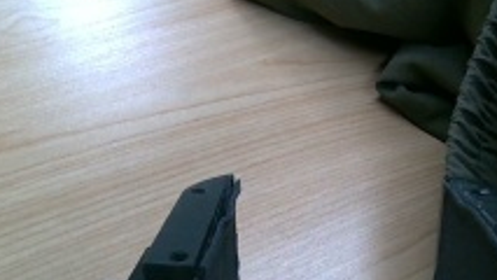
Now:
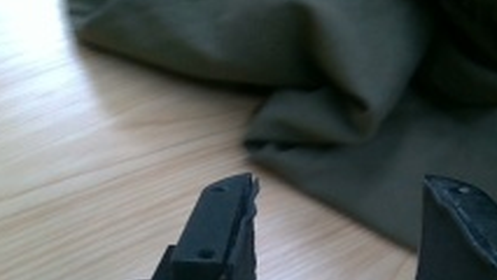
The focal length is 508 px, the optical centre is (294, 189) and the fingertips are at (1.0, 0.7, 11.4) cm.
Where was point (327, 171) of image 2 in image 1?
[450, 114]
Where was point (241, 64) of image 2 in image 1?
[393, 16]
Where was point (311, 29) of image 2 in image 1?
out of view
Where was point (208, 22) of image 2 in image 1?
out of view
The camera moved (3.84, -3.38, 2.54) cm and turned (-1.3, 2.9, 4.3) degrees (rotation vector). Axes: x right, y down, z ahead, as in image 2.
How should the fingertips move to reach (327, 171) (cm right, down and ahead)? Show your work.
In image 1: (450, 114)
Lens distortion: small
Without the rotation = (450, 114) rotated by (1.3, -2.9, -4.3) degrees = (416, 93)
Parallax in x = 416 − 327 = 89 px
Pixels from centre = 416 − 294 = 122 px
Depth = (focal length × move right − pixels from centre × move ahead) / parallax = (508 × 3.84 − 122 × 2.54) / 89 = (1950.72 − 309.88) / 89 = 1640.84 / 89 = 18.4 cm
Right of the camera = (x − centre x) × depth / focal length = (327 − 294) × 18.4 / 508 = 1.2 cm
Down from the camera = (y − centre y) × depth / focal length = (171 − 189) × 18.4 / 508 = -0.7 cm
From the fingertips = (right, down, depth) − fingertips = (1.2, -0.7, 18.4) − (1.0, 0.7, 11.4) = (0.2, -1.4, 7.0) cm
If I closed now, would that point be between the fingertips? no
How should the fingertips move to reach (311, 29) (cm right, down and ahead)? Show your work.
In image 1: out of view, so can't triangulate
Depth ≈ 17.8 cm
Right of the camera = (x − centre x) × depth / focal length = (311 − 294) × 17.8 / 508 = 0.6 cm
Down from the camera = (y − centre y) × depth / focal length = (29 − 189) × 17.8 / 508 = -5.6 cm
From the fingertips = (right, down, depth) − fingertips = (0.6, -5.6, 17.8) − (1.0, 0.7, 11.4) = (-0.4, -6.3, 6.4) cm
If I closed now, would that point be between the fingertips? no
